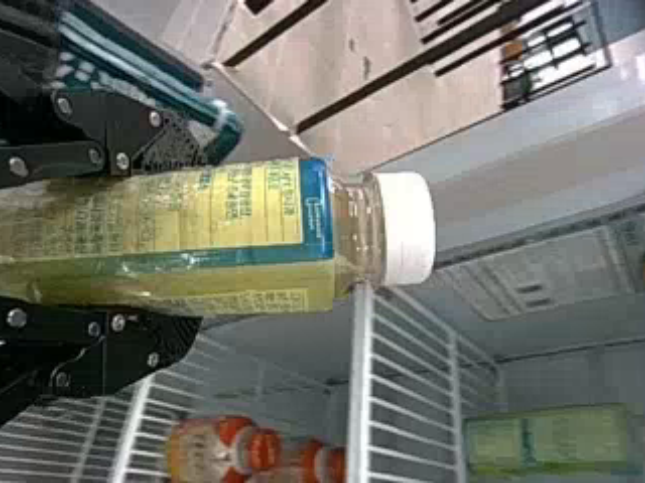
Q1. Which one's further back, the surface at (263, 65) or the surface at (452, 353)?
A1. surface at (263, 65)

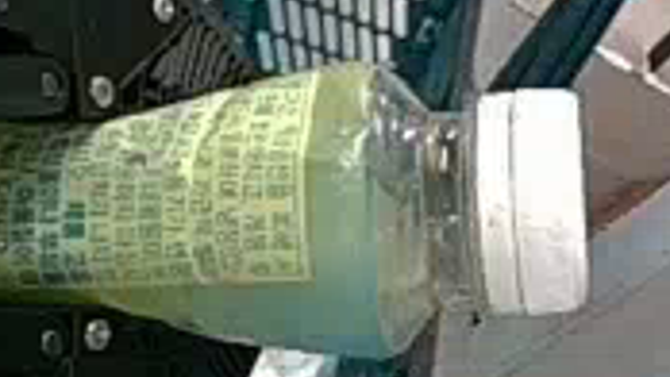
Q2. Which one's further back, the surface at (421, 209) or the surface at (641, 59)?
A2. surface at (641, 59)

